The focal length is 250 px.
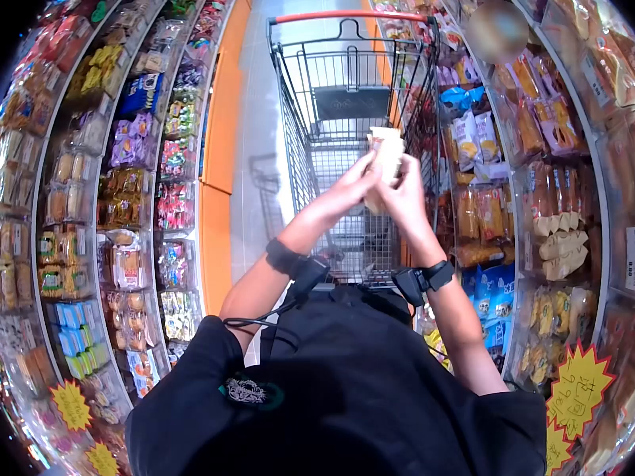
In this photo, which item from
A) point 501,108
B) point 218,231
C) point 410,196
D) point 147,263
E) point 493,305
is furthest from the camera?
point 218,231

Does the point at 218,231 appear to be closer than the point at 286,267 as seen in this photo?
No

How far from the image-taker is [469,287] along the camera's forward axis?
1.909 feet

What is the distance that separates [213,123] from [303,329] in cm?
128.7

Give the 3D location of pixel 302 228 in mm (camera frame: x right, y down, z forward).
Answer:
(-22, -13, 353)

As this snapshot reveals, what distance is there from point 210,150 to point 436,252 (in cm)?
127.9

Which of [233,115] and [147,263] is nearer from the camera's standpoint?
[147,263]

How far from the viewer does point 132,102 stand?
27.46 inches

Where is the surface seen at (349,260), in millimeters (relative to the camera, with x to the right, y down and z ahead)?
(192, 134, 1466)

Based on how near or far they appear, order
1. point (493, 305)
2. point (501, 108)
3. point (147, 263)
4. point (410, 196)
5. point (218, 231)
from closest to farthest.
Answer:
point (410, 196) → point (501, 108) → point (493, 305) → point (147, 263) → point (218, 231)

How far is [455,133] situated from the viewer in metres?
0.637

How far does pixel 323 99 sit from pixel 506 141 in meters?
0.592

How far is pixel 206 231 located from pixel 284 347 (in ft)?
3.432

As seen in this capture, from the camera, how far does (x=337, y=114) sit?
0.810 meters

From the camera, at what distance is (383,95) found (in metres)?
0.728

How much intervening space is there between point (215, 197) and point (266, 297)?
43.96 inches

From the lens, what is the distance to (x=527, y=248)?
36.7cm

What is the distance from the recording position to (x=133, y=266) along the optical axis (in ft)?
2.483

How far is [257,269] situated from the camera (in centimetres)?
35.7

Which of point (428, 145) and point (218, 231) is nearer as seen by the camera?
point (428, 145)

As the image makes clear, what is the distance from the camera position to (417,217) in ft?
1.103

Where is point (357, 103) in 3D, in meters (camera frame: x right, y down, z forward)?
(0.140, -0.477, 0.764)

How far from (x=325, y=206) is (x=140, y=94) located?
103.8cm
